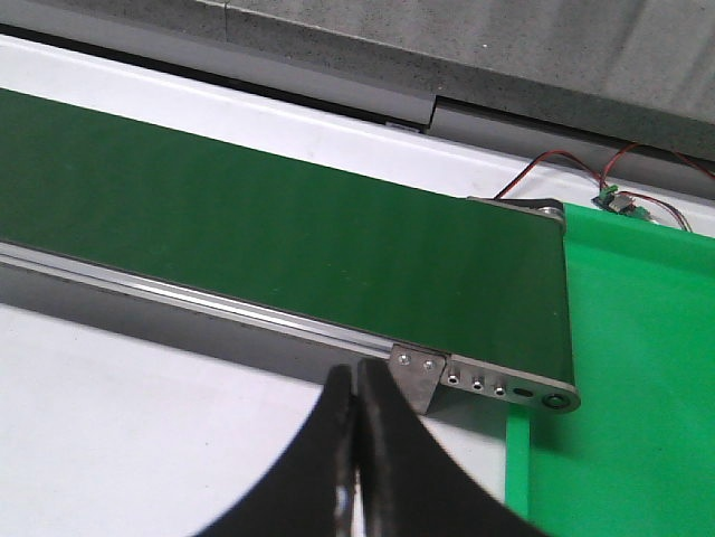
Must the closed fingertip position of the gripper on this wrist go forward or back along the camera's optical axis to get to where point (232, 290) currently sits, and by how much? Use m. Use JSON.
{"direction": "forward", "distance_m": 0.225}

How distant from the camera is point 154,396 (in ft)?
1.185

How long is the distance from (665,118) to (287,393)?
42.8 cm

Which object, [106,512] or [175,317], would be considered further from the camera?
[175,317]

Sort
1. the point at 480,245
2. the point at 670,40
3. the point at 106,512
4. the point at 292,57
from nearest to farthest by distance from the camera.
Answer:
the point at 106,512 → the point at 480,245 → the point at 292,57 → the point at 670,40

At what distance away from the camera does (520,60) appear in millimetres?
548

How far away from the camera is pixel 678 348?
0.437m

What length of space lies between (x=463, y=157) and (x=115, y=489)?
0.434 m

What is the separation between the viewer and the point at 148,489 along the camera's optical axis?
1.057ft

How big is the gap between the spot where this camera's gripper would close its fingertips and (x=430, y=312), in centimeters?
23.7

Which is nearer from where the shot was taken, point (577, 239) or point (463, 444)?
point (463, 444)

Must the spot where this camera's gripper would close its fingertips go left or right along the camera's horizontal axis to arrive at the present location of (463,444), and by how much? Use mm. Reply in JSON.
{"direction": "right", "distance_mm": 69}

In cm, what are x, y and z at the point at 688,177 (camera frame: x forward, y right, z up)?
(57.4, 34.6, 8.1)

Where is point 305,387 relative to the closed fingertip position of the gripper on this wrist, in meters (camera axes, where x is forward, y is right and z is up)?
(0.263, -0.036, -0.059)

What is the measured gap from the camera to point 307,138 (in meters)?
0.570

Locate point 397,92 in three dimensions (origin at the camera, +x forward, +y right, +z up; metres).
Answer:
(0.580, 0.045, 0.171)

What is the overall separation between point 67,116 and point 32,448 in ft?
0.816

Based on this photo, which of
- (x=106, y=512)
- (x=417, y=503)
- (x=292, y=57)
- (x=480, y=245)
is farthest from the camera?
(x=292, y=57)

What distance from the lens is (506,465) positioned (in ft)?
1.070

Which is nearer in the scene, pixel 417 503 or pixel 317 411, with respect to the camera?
pixel 417 503

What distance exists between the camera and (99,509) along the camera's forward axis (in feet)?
1.024

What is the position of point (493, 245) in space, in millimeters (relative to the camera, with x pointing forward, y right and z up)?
(397, 100, 7)

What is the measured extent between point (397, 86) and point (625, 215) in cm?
25.9

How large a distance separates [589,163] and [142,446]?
50.0cm

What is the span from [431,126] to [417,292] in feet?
0.971

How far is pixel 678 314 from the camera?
462mm

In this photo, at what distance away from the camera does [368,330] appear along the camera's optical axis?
0.335 meters
